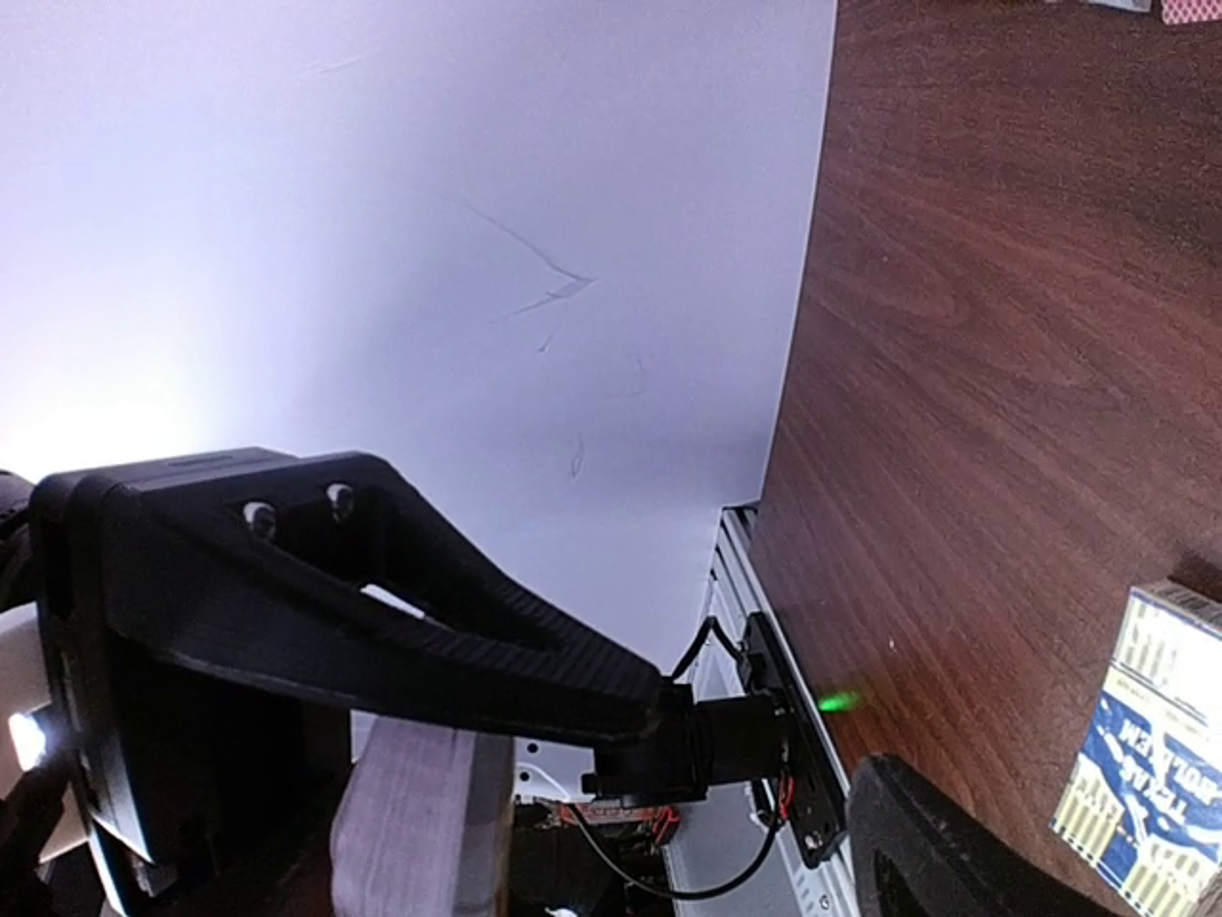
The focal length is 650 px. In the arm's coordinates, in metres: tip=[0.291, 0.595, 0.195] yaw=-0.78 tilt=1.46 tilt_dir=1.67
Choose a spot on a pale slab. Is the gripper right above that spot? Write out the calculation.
Pale slab: at (401, 824)
Where the gripper would land: (631, 801)
Offset right in the image ≈ 0.023 m (as if seen from straight overhead; perspective puts the point's pixel left of the landing spot)
Offset up in the image ≈ 0.003 m
Image right, in the arm's axes = (cos(yaw), sin(yaw)) = (cos(-0.78), sin(-0.78)) = (0.711, -0.703)
Image up, in the arm's axes = (-sin(yaw), cos(yaw)) = (0.703, 0.711)
Move = offset right × image right + offset up × image up = 0.023 × (0.711, -0.703) + 0.003 × (0.703, 0.711) = (0.018, -0.014) m
Goal = tip + move = (0.291, 0.595) + (0.018, -0.014) = (0.309, 0.581) m
Length of the move = √(0.018² + (-0.014)²) = 0.023 m
Lined up (within 0.02 m)? 0.023 ≥ 0.02, so no
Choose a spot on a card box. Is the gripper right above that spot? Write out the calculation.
Card box: at (1146, 765)
Where the gripper would land: (631, 801)
Offset right in the image ≈ -0.026 m (as if seen from straight overhead; perspective puts the point's pixel right of the landing spot)
Offset up in the image ≈ -0.025 m (as if seen from straight overhead; perspective puts the point's pixel above the landing spot)
Image right, in the arm's axes = (cos(yaw), sin(yaw)) = (cos(-0.78), sin(-0.78)) = (0.711, -0.703)
Image up, in the arm's axes = (-sin(yaw), cos(yaw)) = (0.703, 0.711)
Move = offset right × image right + offset up × image up = -0.026 × (0.711, -0.703) + (-0.025) × (0.703, 0.711) = (-0.036, 0.001) m
Goal = tip + move = (0.291, 0.595) + (-0.036, 0.001) = (0.255, 0.596) m
Length of the move = √((-0.036)² + 0.001²) = 0.036 m
Lined up (within 0.02 m)? 0.036 ≥ 0.02, so no
